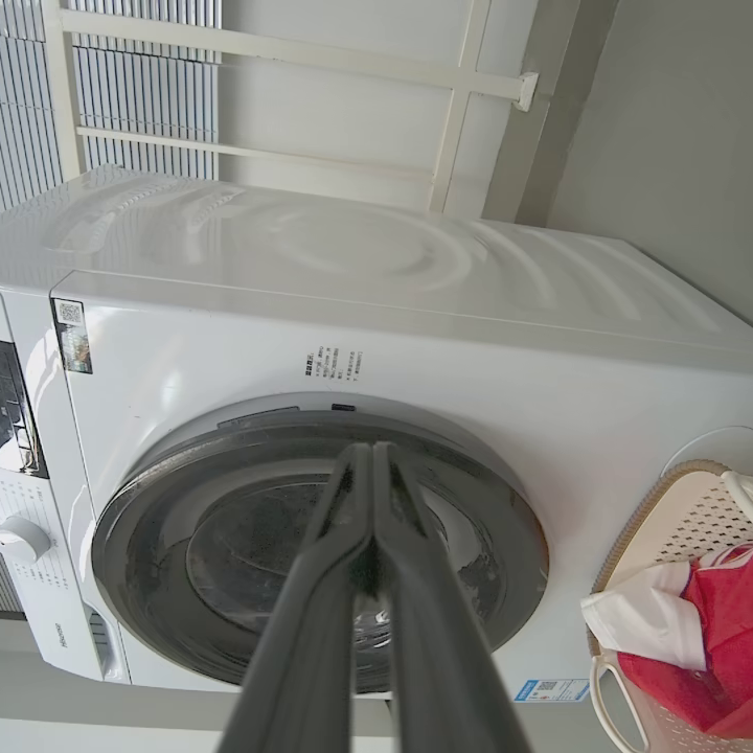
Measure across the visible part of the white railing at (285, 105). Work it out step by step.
True size ~ 103.4 cm
Endpoints: (53, 105), (530, 105)
Apparent size = 530 - 53 = 477 px
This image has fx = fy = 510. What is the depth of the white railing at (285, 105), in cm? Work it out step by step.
Distance from the camera = focal length * true size / apparent size = 510 * 103.4 / 477 = 110.6 cm
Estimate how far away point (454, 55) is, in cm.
113.8
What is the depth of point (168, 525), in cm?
50.5
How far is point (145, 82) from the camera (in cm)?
112.9
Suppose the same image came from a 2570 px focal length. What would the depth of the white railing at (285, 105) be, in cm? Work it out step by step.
Distance from the camera = focal length * true size / apparent size = 2570 * 103.4 / 477 = 557.1 cm
